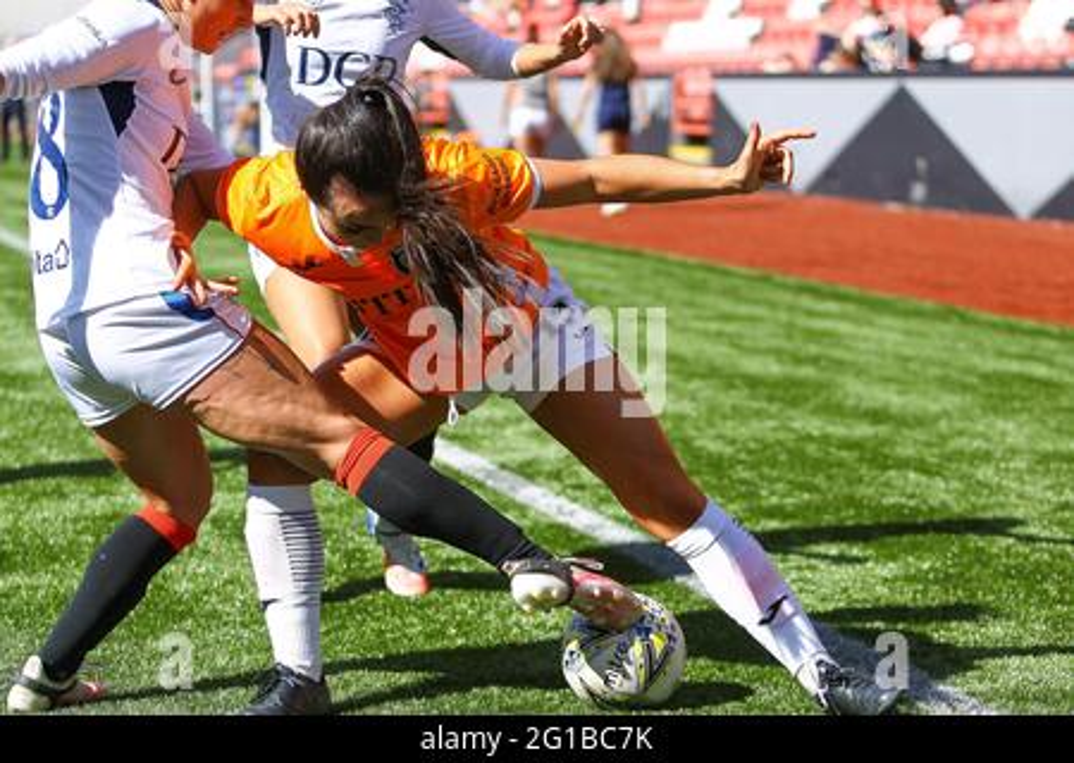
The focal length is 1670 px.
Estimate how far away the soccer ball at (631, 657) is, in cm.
405.1
